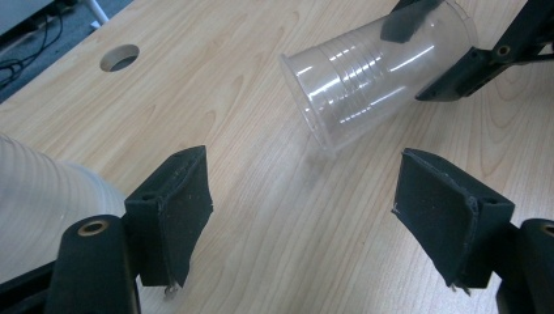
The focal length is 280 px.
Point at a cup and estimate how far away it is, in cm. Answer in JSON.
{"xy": [354, 77], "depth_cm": 15.5}
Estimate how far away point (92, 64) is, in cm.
34.1
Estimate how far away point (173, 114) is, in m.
0.273
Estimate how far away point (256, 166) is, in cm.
22.6
